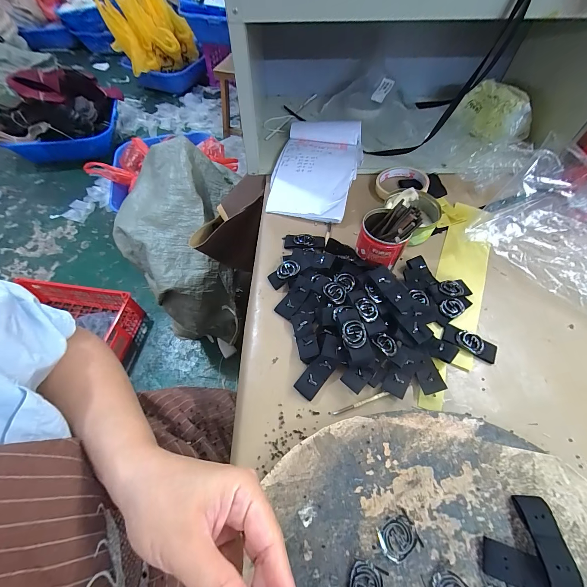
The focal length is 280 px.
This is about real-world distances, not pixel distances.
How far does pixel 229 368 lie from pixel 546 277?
0.930 meters

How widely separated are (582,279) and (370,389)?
348mm

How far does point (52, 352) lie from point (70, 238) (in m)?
1.617

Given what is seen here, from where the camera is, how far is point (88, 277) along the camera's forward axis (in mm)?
1339

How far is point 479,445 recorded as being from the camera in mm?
283

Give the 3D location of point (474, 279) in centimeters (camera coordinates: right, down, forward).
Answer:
(26.3, -2.1, 40.9)

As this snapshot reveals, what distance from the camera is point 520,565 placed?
0.760ft

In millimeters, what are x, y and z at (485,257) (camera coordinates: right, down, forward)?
(293, -54, 430)

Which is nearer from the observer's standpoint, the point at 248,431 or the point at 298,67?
the point at 248,431

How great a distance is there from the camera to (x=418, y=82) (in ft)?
2.554

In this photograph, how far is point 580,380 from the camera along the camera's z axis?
338mm

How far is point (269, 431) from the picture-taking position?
0.984 ft

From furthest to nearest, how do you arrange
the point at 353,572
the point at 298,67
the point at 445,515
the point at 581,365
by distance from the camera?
the point at 298,67 → the point at 581,365 → the point at 445,515 → the point at 353,572

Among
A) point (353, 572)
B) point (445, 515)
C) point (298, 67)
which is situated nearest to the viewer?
point (353, 572)

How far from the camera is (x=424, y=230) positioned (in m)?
0.416

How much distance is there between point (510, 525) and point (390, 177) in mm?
510

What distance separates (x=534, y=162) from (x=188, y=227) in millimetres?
809

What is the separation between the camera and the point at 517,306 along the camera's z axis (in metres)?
0.391

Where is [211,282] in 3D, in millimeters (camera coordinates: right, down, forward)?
(-242, -34, 832)

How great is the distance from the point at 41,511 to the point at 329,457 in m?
0.218

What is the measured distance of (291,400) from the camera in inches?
12.47

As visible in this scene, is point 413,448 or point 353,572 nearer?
point 353,572

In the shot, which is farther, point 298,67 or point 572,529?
point 298,67
